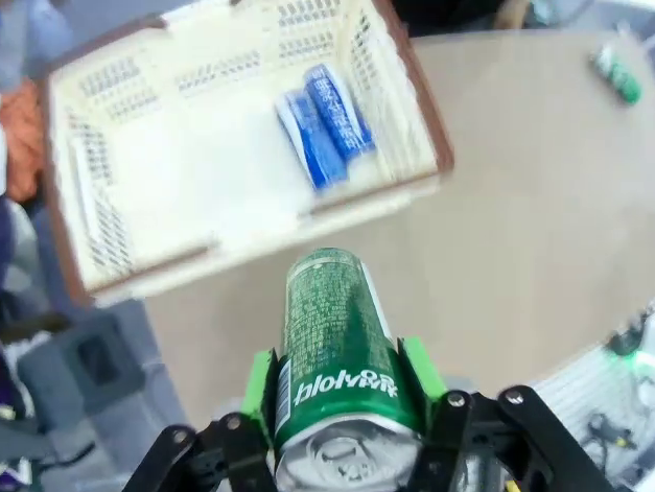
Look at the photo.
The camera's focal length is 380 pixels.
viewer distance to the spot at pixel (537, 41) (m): 0.58
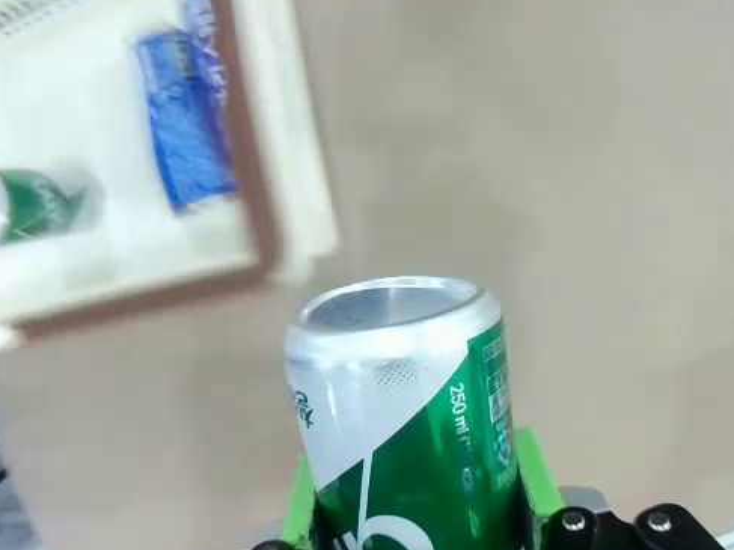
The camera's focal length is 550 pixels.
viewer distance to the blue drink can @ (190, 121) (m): 0.36
